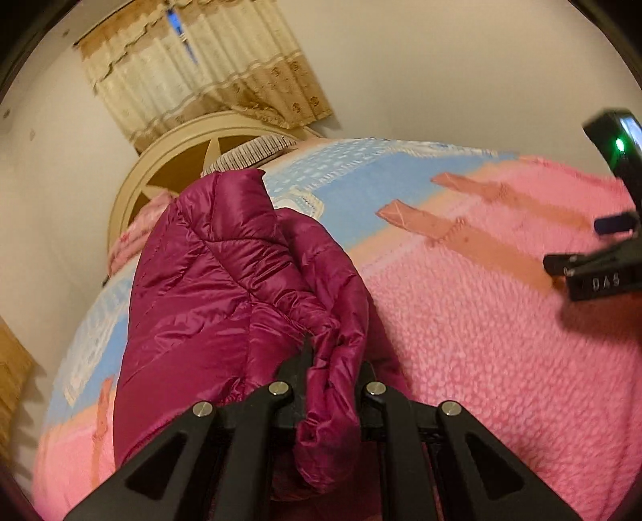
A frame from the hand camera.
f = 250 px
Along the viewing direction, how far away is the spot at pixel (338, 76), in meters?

1.473 meters

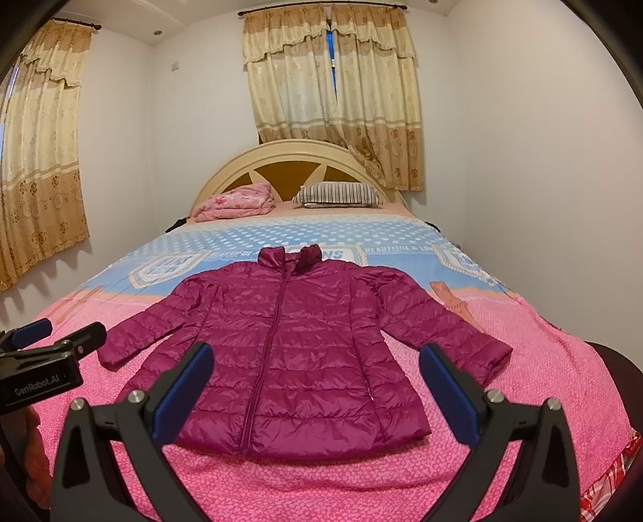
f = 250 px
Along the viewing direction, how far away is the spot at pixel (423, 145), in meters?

1.782 meters

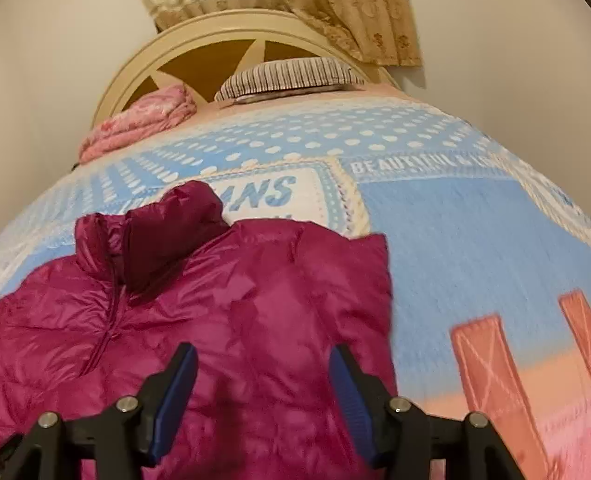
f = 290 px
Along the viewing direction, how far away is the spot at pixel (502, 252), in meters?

0.220 meters

